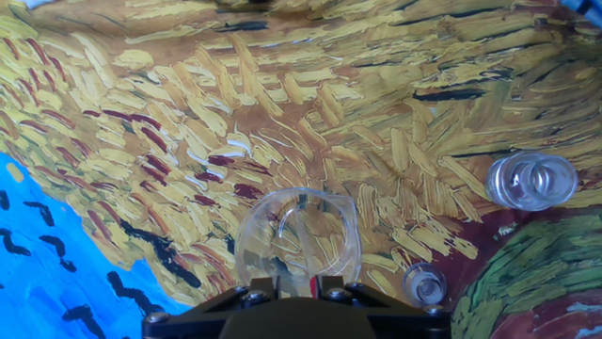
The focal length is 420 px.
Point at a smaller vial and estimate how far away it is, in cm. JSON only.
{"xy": [423, 282], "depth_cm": 37.6}
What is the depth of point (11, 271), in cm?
41.2
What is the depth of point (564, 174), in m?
0.31
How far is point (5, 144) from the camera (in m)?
0.42
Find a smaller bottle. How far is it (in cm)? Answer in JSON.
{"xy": [531, 178], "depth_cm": 31.5}
